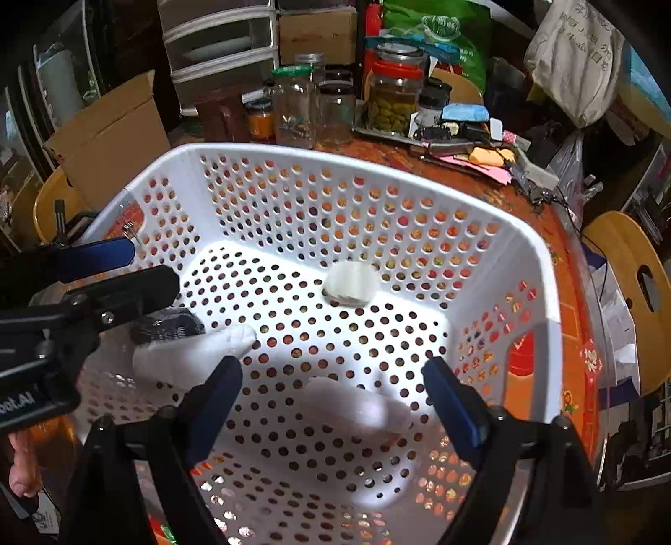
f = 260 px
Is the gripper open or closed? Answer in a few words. It is open.
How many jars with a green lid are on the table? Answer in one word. One
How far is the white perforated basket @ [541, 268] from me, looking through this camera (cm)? Roughly 10.9cm.
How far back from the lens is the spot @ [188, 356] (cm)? The camera is 16.5cm from the spot @ [188, 356].
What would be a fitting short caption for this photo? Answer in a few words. Gripper over a white perforated basket
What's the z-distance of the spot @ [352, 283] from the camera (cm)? It's roughly 23.0cm from the lens.
